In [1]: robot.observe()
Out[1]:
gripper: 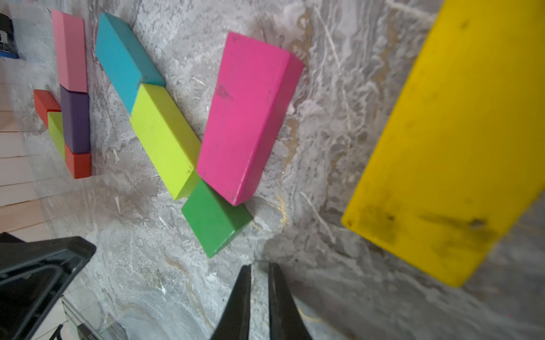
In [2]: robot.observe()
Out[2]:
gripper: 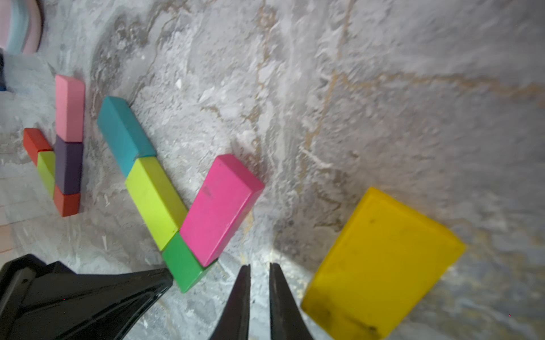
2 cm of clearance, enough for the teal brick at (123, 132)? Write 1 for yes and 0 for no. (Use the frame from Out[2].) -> 0
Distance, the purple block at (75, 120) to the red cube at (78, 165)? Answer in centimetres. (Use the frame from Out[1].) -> Around 4.9 cm, point to point.
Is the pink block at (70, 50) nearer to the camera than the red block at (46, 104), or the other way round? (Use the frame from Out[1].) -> the pink block
